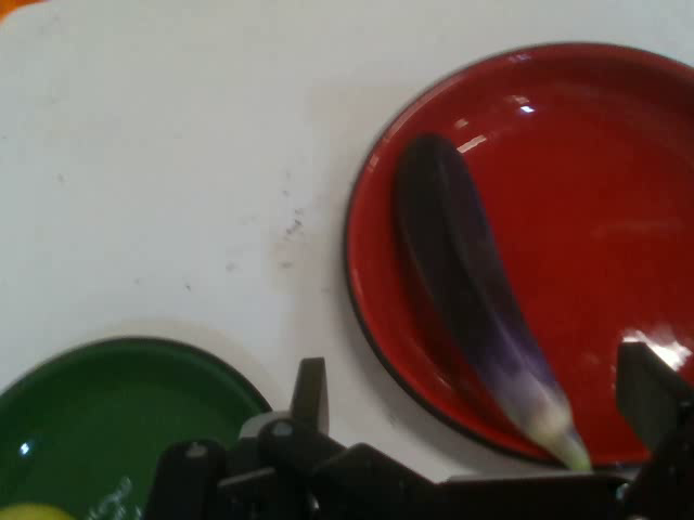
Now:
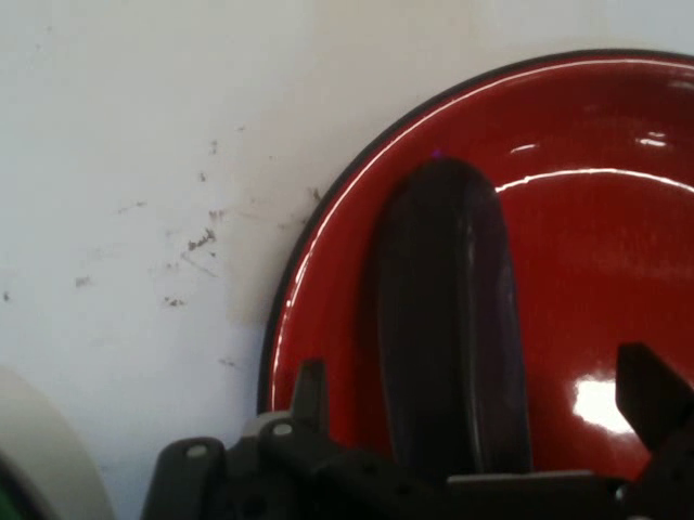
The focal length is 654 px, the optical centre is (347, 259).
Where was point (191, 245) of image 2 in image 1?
[288, 231]
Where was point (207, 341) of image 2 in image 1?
[309, 281]
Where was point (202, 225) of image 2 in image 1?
[292, 219]
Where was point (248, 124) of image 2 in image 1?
[306, 158]
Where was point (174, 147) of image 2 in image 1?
[265, 182]
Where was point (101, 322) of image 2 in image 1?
[245, 285]
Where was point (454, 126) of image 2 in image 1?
[424, 121]
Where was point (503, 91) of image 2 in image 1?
[446, 95]
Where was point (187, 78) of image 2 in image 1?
[264, 143]
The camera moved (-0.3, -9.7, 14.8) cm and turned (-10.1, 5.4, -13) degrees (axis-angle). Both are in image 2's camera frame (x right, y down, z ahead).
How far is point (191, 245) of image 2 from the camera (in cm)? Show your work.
In image 1: (288, 231)
Lens distortion: small
Without the rotation = (288, 231) rotated by (10.1, -5.4, 13) degrees = (245, 93)
Disparity in y = 93 − 245 = -152 px
Pixels from centre = 93 − 259 = -166 px
Depth = (focal length × move down − pixels from centre × move ahead) ÷ disparity = (654 × (-9.7) − (-166) × 14.8) ÷ (-152) = (-6343.8 − (-2456.8)) ÷ (-152) = -3887 ÷ (-152) = 25.6 cm
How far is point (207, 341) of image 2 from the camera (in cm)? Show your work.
In image 1: (309, 281)
Lens distortion: small
Without the rotation = (309, 281) rotated by (10.1, -5.4, 13) degrees = (255, 149)
Disparity in y = 149 − 341 = -192 px
Pixels from centre = 149 − 259 = -110 px
Depth = (focal length × move down − pixels from centre × move ahead) ÷ disparity = (654 × (-9.7) − (-110) × 14.8) ÷ (-192) = (-6343.8 − (-1628)) ÷ (-192) = -4715.8 ÷ (-192) = 24.6 cm
